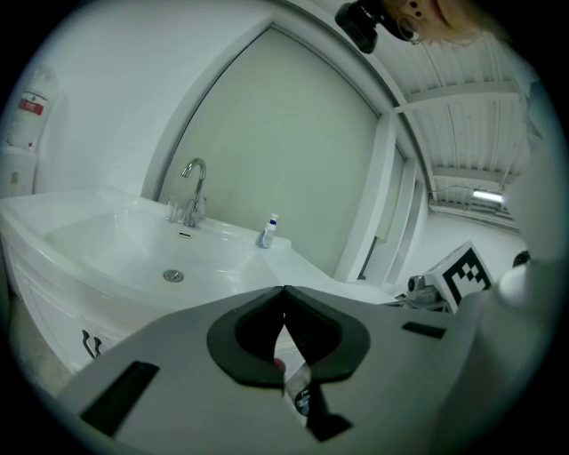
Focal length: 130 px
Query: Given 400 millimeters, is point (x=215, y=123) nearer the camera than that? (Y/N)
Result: N
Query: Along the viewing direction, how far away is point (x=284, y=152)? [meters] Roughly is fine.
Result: 0.83 meters
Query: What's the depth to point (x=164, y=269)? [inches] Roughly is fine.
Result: 14 inches
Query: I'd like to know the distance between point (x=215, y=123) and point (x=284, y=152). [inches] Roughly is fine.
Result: 18 inches
